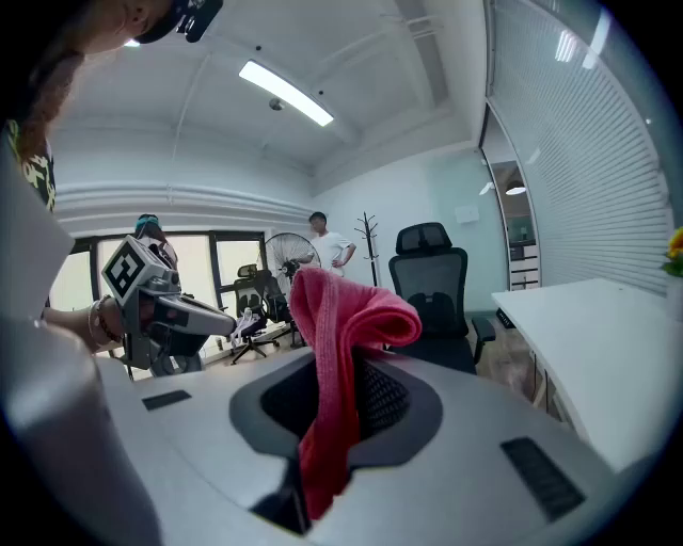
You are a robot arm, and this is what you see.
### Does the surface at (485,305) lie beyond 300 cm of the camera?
No.

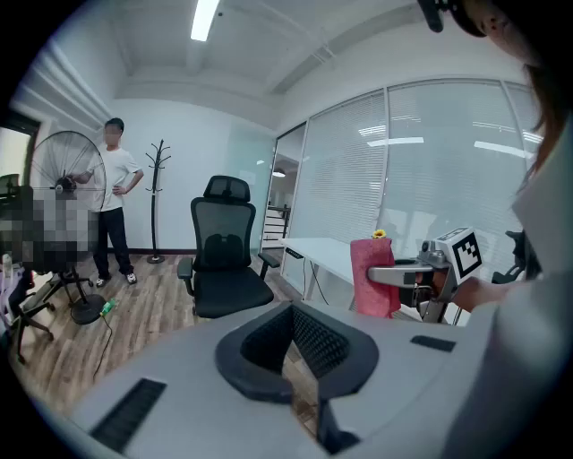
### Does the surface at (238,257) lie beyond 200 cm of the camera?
No.

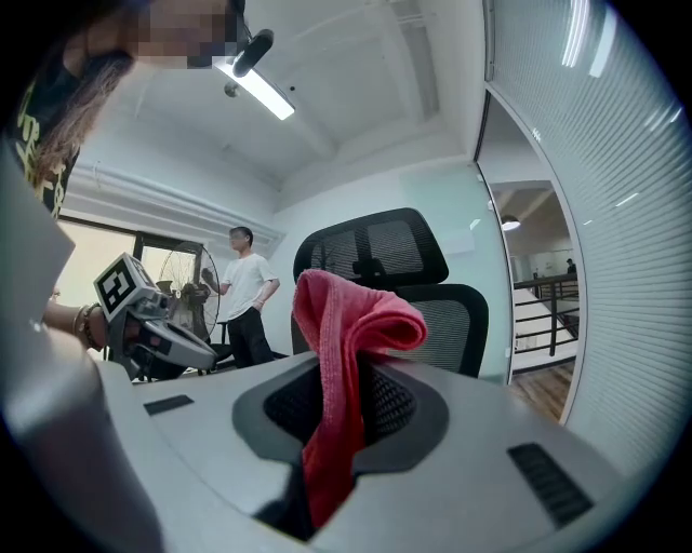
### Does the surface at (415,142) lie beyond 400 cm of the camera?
No.

